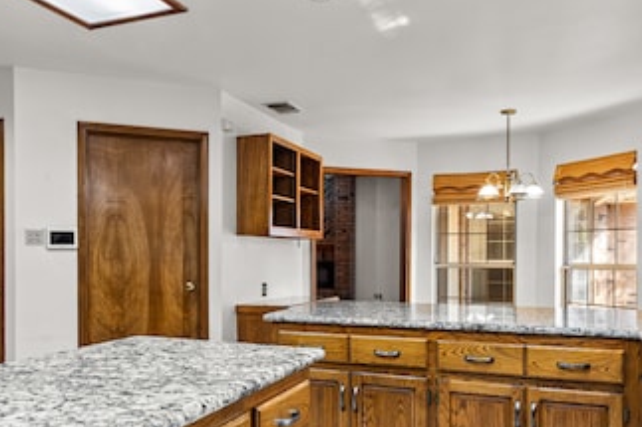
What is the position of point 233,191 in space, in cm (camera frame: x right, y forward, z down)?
(-70, 490, -16)

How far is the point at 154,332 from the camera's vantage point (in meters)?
4.23

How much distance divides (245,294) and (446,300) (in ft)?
8.72

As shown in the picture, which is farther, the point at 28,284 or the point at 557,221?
the point at 557,221

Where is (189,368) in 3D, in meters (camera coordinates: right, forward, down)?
(-0.32, 1.47, 0.38)

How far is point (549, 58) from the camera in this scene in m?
3.94

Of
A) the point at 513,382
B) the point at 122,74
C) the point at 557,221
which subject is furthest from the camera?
the point at 557,221

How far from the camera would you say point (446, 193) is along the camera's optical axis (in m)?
6.70

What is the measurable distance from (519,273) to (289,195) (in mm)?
2671

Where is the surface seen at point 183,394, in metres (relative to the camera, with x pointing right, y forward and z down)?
(-0.27, 1.20, 0.36)

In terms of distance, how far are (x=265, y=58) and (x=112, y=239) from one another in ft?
5.20

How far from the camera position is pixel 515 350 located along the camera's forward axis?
99.1 inches

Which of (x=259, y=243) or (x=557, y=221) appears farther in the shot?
(x=557, y=221)

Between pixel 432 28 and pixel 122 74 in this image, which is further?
pixel 122 74

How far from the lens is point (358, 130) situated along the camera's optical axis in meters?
6.15

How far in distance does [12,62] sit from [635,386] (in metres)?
3.81

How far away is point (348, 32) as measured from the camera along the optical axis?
3483 millimetres

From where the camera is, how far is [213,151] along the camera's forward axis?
4.48m

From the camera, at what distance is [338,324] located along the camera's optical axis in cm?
275

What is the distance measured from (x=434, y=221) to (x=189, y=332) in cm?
337

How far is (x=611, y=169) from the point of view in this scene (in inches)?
213

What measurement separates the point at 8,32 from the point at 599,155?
4.74 meters

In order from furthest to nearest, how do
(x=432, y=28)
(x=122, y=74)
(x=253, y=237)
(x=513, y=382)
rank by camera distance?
(x=253, y=237) > (x=122, y=74) > (x=432, y=28) > (x=513, y=382)
